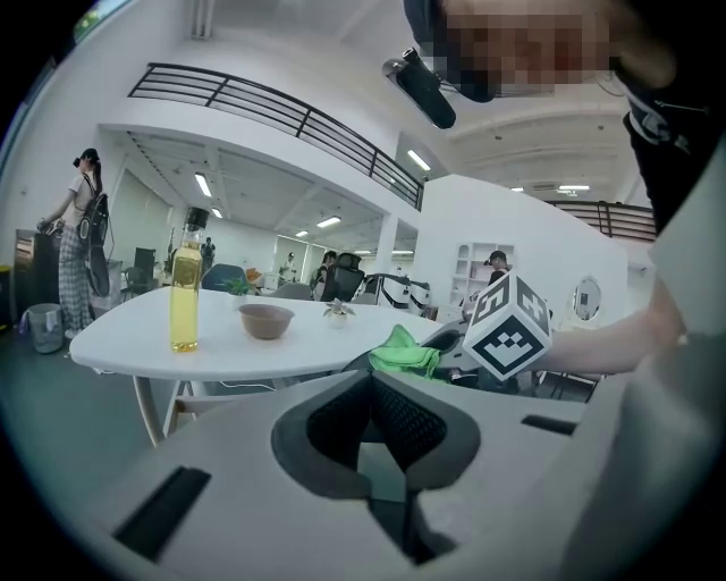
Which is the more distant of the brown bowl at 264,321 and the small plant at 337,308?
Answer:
That would be the small plant.
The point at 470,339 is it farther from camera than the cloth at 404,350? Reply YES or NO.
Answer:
NO.
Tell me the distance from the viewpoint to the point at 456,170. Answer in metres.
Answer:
Its depth is about 4.566 m.
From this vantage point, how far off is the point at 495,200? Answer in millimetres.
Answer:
About 2355 mm from the camera.
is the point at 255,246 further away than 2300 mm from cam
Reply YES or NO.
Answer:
YES.
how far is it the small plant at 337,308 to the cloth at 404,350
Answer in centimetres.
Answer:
Just about 24.8 cm.
